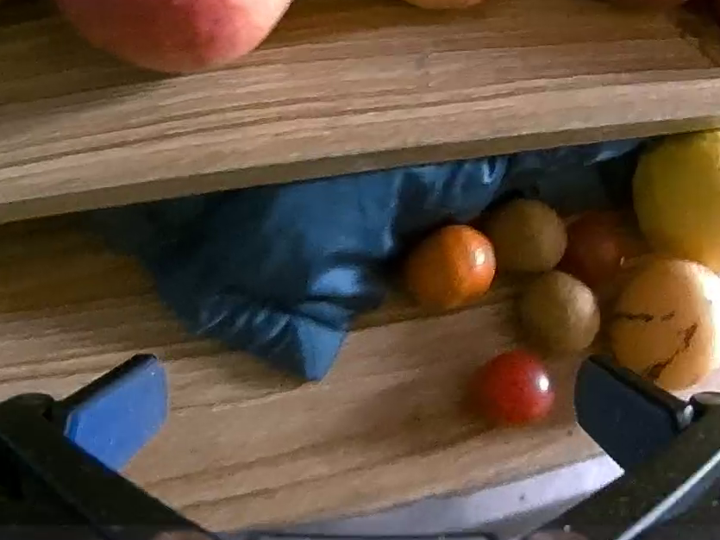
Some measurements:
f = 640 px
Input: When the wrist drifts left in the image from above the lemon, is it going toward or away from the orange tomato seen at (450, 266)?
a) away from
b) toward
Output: b
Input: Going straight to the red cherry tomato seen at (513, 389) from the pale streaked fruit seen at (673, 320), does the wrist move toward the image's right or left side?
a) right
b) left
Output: b
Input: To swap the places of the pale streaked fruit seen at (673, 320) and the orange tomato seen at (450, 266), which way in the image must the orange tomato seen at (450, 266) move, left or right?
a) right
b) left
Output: a
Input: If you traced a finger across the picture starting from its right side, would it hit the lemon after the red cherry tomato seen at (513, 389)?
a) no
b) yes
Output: a
